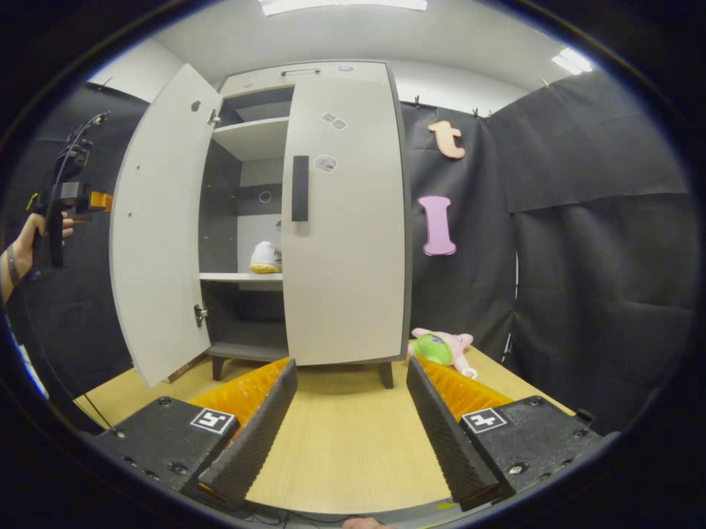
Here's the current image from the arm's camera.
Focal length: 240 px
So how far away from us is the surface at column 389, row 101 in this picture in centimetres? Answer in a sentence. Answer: Relative to the camera, the surface at column 389, row 101 sits at a depth of 44.5 centimeters.
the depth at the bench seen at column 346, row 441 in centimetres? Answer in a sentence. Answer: Relative to the camera, the bench seen at column 346, row 441 sits at a depth of 32.7 centimeters.
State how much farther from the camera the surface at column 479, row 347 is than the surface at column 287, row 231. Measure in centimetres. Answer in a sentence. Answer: The depth of the surface at column 479, row 347 exceeds that of the surface at column 287, row 231 by 59.3 centimeters.
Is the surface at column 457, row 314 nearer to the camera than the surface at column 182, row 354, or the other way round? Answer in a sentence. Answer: Checking the surface at column 182, row 354 against the surface at column 457, row 314, the one with less depth is the surface at column 182, row 354.
